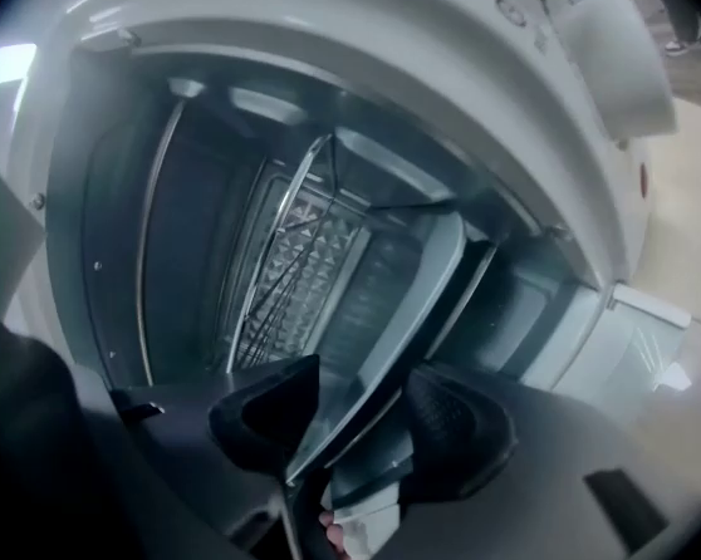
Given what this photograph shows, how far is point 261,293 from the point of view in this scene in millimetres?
287

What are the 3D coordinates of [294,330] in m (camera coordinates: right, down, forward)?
(-0.096, 0.087, 0.316)

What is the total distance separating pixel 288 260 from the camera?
27.5cm

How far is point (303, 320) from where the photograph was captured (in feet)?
1.017

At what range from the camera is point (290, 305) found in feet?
0.980

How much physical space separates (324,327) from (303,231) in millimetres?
157

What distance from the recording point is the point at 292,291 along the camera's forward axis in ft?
0.950

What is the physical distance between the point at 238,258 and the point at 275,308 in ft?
0.322

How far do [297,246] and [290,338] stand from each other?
16.0 centimetres

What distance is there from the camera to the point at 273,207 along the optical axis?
24.2 centimetres

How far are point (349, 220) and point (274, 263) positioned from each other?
5.02 inches

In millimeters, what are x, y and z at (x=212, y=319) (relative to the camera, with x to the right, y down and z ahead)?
(-232, 69, 282)

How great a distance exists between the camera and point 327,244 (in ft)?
0.885

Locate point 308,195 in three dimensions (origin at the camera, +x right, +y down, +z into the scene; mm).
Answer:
(-58, -114, 241)

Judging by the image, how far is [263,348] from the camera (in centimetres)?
32.1

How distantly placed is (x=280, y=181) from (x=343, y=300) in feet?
0.610

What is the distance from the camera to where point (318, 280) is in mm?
287
